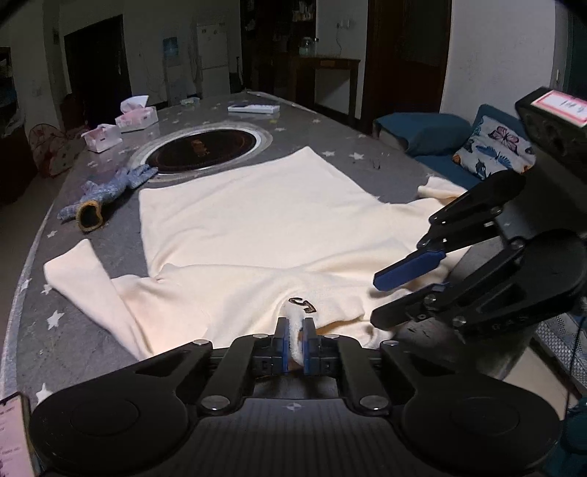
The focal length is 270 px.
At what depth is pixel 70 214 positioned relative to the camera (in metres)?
0.324

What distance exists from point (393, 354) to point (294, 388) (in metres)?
0.106

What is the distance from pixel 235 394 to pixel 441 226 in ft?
0.599

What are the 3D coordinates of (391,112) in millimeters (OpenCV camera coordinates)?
(900, -1361, 2170)

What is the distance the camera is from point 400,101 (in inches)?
77.36

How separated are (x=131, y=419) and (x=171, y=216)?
0.299 meters

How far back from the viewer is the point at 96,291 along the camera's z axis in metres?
0.208

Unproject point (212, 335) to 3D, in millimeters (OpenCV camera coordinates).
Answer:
(-58, 54, 178)

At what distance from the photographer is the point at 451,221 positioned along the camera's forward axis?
182mm

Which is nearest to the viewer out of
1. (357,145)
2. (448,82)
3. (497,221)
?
(497,221)

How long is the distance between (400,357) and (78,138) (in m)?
3.630

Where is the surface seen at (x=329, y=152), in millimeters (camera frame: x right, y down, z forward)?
(61, -191, 463)

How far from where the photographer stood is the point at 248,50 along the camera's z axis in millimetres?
3558

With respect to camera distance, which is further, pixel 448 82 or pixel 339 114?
pixel 339 114

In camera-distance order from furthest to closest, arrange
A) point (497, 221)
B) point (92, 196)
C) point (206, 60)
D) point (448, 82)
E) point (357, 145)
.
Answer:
point (206, 60), point (448, 82), point (357, 145), point (92, 196), point (497, 221)

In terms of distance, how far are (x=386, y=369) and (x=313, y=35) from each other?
3.370 m

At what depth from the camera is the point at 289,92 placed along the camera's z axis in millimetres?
1989

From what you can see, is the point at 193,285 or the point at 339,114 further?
the point at 339,114

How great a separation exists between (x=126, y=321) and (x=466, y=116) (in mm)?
2070

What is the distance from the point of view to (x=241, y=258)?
0.259 m

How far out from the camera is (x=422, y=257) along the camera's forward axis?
0.180 metres

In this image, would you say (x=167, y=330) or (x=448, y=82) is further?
(x=448, y=82)

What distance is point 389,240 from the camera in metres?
0.270
